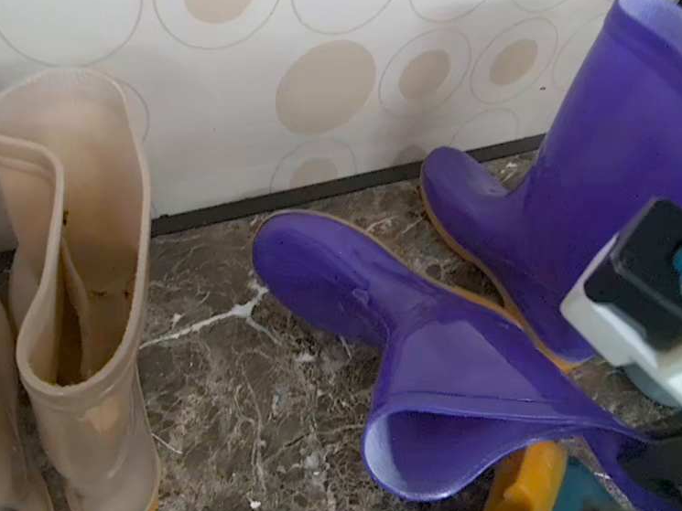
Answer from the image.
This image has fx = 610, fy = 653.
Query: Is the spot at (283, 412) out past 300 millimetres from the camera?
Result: Yes
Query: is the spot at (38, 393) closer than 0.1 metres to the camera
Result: No
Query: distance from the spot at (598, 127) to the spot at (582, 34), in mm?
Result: 292 millimetres
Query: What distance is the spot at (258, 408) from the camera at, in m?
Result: 0.494 metres
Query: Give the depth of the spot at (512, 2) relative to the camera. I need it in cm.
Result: 59.7 centimetres
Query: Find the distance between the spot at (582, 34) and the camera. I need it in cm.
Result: 68.0 centimetres
